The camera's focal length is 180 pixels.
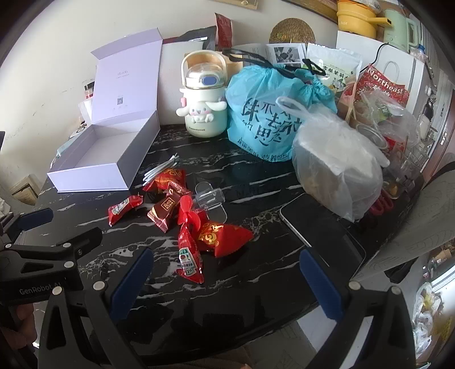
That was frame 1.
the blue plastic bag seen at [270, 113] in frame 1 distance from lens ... 24 cm
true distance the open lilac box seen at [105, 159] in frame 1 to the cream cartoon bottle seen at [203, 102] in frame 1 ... 26 cm
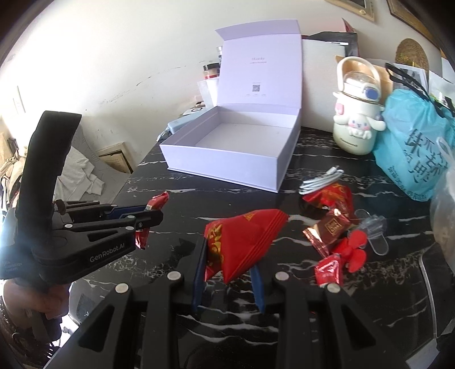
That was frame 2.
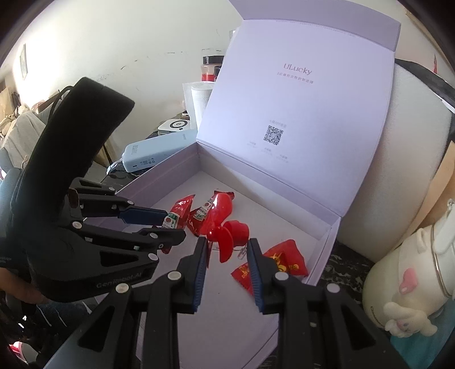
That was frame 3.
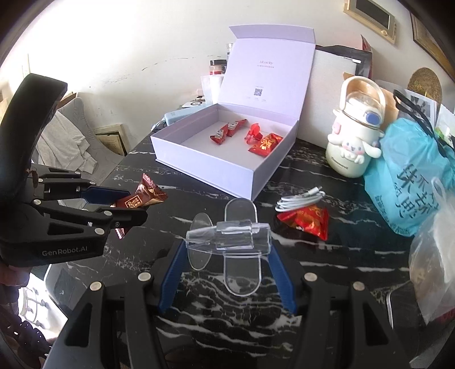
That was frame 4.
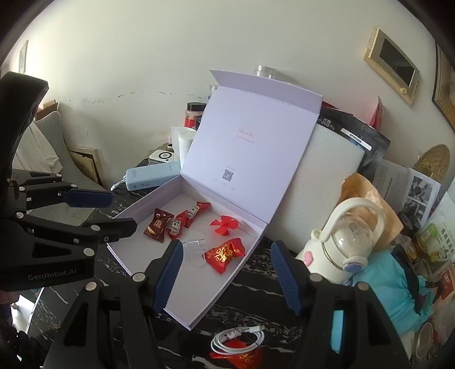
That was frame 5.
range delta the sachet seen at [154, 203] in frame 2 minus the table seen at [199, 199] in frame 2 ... -8 cm
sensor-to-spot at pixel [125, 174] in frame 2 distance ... 90 cm
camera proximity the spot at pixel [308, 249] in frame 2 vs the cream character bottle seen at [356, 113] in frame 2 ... the spot at pixel [308, 249] in frame 2
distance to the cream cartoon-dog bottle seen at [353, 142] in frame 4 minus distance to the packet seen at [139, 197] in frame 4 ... 6 cm
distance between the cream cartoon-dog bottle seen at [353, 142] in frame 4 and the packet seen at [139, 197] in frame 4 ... 32 cm
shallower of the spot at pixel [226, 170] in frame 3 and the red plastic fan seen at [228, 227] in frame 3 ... the red plastic fan seen at [228, 227] in frame 3
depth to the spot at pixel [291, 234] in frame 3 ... 21 cm
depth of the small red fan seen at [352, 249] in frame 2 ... 14 cm
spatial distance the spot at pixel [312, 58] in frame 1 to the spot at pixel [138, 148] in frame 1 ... 60 cm
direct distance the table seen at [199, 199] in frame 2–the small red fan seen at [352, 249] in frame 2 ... 22 cm
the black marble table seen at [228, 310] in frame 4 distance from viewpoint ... 16 cm
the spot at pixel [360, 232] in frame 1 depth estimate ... 22 cm
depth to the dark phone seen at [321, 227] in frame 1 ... 22 cm
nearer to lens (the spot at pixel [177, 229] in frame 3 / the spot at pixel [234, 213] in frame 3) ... the spot at pixel [177, 229] in frame 3
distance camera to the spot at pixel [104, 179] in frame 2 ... 79 cm
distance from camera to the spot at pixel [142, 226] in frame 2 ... 16 cm
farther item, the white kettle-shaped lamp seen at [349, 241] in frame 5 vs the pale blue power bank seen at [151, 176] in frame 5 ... the pale blue power bank
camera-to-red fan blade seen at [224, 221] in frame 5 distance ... 34 cm
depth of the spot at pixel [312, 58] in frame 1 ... 40 cm
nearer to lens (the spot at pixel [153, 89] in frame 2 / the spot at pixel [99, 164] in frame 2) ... the spot at pixel [153, 89] in frame 2
